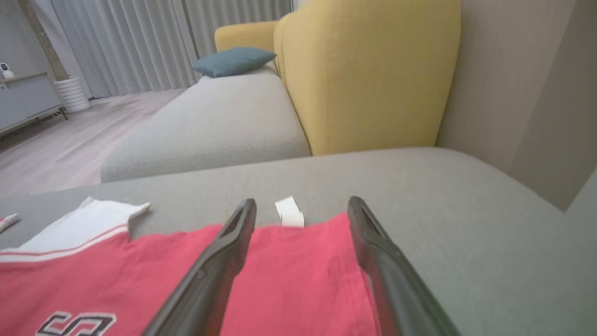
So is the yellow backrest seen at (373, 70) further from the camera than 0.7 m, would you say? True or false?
false
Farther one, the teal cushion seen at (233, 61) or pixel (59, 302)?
The teal cushion seen at (233, 61) is deeper.
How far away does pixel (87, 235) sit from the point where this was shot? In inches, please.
10.8 in or so.
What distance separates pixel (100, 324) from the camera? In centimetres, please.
It's about 18.6 cm away.
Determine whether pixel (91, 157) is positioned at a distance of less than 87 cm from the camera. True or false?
false
